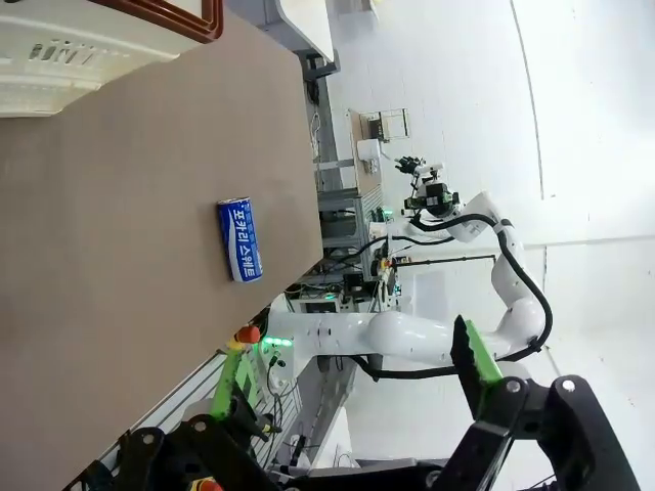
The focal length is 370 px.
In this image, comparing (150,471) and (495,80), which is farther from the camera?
(495,80)

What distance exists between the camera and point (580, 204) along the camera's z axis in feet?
11.601

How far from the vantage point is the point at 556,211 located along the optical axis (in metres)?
3.651

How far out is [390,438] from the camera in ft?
10.421

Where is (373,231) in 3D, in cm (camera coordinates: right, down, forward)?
(30.7, -13.9, 258.2)

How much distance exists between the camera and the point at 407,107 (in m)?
3.803

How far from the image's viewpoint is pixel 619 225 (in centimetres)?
343.1

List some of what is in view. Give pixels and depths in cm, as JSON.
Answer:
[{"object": "basket", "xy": [83, 46], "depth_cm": 16.4}, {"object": "can", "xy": [241, 240], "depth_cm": 56.7}]

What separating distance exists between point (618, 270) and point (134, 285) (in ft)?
16.207

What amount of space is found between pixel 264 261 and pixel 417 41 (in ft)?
12.539

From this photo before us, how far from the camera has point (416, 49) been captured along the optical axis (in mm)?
3580

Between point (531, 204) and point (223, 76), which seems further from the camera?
point (531, 204)

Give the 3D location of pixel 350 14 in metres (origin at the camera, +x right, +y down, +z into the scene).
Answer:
(0.243, -2.700, 3.632)

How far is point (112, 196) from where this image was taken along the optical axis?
0.358 m

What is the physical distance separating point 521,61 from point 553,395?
435.6 centimetres

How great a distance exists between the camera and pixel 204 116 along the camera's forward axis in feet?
1.754

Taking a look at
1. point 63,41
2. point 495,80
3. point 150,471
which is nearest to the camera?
point 150,471

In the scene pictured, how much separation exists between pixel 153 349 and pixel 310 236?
63.7cm
